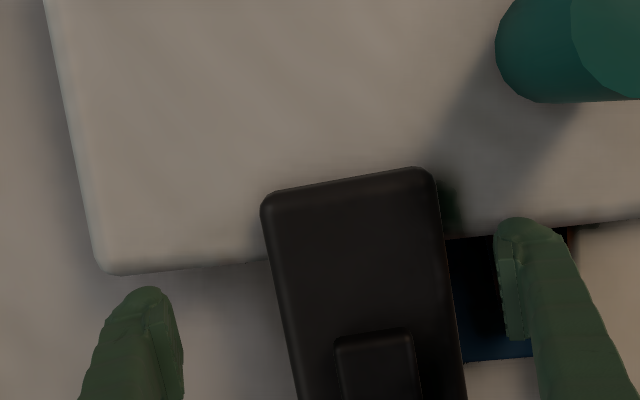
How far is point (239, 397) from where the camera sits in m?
0.282

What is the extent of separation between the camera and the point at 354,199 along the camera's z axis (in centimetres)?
20.6

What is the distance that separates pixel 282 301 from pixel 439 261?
6.7 cm

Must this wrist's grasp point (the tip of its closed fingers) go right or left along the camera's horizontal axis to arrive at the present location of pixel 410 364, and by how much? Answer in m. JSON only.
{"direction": "right", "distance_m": 0.030}

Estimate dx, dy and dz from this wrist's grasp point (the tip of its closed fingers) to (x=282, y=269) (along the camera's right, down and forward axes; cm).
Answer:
(-2.2, -1.4, -1.8)

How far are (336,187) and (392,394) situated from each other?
8.7cm

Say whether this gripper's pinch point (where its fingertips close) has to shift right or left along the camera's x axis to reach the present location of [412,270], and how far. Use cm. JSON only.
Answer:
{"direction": "right", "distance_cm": 3.1}

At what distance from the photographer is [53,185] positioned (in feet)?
0.867

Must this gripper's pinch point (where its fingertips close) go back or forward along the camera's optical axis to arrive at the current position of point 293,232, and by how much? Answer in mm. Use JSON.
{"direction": "back", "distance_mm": 21}

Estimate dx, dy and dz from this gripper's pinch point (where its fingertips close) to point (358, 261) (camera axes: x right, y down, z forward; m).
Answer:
(0.009, -0.017, -0.020)

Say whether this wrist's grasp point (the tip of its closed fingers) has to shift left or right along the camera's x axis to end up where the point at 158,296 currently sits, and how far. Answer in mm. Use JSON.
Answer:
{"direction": "left", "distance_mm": 75}

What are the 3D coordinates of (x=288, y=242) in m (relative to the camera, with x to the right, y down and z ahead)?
(-0.013, 0.017, 0.209)

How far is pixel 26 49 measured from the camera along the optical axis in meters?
0.253

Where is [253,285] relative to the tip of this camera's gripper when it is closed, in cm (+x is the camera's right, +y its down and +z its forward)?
(-4.2, 0.3, 4.1)

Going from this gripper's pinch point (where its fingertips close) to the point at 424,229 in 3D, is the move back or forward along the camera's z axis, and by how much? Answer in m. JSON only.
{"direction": "back", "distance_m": 0.023}

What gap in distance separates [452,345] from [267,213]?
0.096 meters

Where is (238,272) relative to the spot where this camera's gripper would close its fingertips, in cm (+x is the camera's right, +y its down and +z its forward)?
(-5.0, -0.4, 4.0)

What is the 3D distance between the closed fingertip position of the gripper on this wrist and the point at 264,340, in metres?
0.068

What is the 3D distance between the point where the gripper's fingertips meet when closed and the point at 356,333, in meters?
0.022

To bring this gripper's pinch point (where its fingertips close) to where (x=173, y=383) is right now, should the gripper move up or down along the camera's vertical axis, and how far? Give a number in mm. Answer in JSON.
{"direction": "down", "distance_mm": 27}
